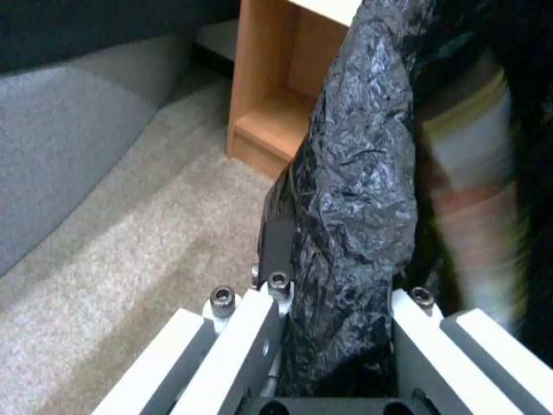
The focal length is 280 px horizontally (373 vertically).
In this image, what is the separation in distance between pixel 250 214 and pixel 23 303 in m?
0.338

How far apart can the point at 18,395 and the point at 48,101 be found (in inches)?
10.11

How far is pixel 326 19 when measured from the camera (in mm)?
736

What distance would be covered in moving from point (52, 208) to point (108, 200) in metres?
0.085

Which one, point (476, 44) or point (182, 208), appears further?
point (182, 208)

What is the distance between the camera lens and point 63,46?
345 mm

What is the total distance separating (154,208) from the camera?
0.493m

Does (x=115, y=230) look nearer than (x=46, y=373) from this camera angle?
No

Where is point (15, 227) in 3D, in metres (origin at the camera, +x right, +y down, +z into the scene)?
(-0.335, 0.017, 0.353)

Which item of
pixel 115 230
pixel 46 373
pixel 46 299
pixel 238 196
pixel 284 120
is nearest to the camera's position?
pixel 46 373

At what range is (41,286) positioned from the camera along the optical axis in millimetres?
361

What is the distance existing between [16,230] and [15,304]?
7.0 cm

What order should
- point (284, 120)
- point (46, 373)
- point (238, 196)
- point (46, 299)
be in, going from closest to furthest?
point (46, 373)
point (46, 299)
point (238, 196)
point (284, 120)

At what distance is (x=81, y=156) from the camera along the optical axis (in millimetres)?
435

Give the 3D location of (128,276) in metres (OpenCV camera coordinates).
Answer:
(-0.215, 0.072, 0.399)

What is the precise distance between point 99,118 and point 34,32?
0.512 ft

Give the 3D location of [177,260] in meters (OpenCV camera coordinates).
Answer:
(-0.159, 0.059, 0.437)

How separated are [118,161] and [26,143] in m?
0.206

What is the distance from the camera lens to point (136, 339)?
34.9 centimetres

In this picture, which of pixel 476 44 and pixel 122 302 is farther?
pixel 122 302

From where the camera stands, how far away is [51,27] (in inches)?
12.73

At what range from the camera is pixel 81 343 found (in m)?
0.330

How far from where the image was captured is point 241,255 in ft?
1.558
